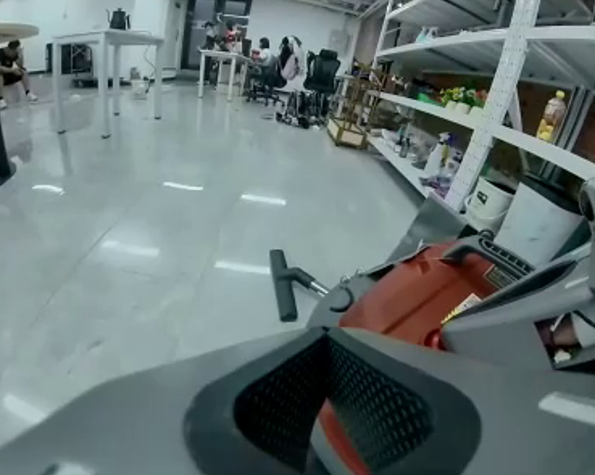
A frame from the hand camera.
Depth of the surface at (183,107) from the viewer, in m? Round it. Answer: 2.6
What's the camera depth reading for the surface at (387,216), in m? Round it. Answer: 1.2
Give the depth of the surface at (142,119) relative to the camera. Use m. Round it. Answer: 1.9
